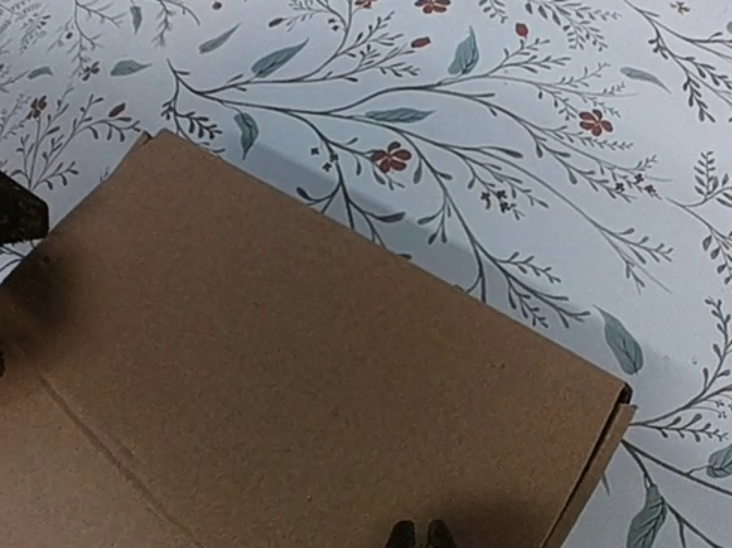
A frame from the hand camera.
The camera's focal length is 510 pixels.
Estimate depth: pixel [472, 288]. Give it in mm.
approximately 182 mm
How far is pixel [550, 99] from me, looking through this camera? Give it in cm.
approximately 20.2 cm
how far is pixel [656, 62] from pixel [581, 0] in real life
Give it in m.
approximately 0.052 m
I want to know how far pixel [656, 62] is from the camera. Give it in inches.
approximately 7.8 in
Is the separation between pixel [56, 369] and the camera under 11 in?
yes
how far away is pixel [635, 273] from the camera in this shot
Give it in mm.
approximately 171 mm
